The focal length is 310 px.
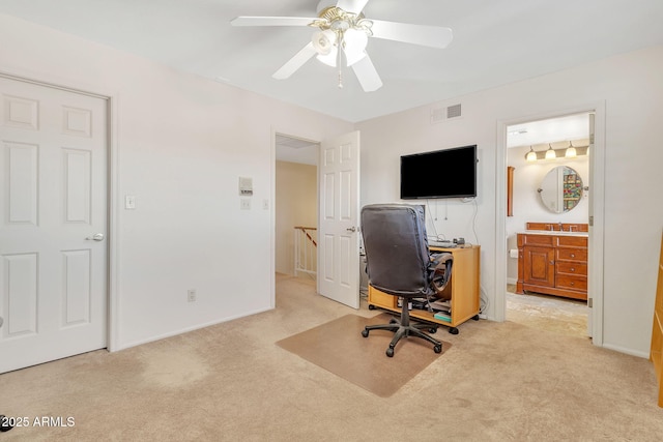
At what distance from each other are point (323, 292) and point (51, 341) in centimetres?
261

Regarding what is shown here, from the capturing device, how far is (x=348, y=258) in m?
3.65

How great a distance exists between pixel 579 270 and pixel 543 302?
0.61m

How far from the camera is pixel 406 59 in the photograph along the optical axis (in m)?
2.56

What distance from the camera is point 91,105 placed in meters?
2.39

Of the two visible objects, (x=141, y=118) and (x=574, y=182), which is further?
(x=574, y=182)

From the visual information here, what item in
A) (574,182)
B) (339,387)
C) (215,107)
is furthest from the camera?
(574,182)

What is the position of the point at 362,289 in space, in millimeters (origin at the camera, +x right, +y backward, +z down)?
(412, -4207, 921)

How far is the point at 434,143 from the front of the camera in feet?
11.8

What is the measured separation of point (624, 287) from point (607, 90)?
1.59 metres

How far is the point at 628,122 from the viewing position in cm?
245

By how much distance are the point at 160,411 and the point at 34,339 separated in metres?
1.26

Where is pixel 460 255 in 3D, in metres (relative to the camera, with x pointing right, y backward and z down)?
(1.21, -2.92, 0.32)

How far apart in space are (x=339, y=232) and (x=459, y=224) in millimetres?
1361

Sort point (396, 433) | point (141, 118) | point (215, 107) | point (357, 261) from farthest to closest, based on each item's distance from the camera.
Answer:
1. point (357, 261)
2. point (215, 107)
3. point (141, 118)
4. point (396, 433)

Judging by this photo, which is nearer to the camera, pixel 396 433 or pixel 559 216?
pixel 396 433

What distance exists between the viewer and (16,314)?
212 centimetres

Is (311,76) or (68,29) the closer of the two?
(68,29)

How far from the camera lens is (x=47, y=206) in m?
2.22

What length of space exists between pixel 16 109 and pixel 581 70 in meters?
4.31

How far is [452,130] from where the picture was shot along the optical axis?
11.3 feet

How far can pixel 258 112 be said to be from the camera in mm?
3350

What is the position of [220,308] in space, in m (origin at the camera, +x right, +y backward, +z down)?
(-1.10, -3.07, 0.87)
